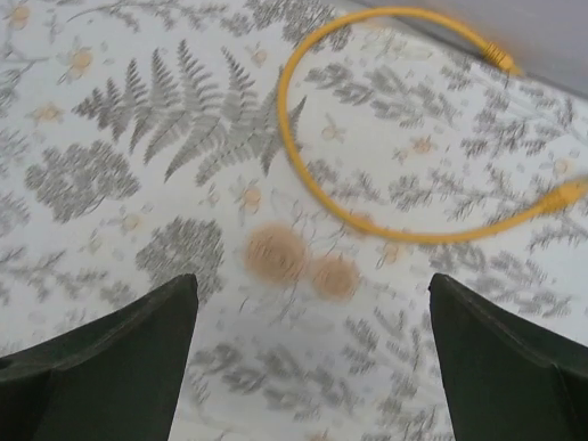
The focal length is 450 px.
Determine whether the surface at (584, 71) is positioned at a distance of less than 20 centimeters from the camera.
no
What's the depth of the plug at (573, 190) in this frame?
28.7 centimeters
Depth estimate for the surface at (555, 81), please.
31.0 centimeters
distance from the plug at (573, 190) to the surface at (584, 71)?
8.5 centimeters
